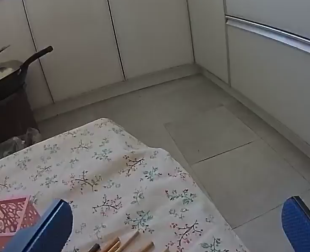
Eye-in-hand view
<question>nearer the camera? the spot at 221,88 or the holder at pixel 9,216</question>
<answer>the holder at pixel 9,216</answer>
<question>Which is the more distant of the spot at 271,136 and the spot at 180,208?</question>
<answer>the spot at 271,136</answer>
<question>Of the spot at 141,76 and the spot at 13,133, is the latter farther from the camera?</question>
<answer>no</answer>
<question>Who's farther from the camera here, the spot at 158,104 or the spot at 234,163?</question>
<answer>the spot at 158,104</answer>
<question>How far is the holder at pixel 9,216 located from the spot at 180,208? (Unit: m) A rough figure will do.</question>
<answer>0.29 m</answer>
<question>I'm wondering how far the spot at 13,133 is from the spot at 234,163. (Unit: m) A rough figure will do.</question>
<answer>0.94 m</answer>
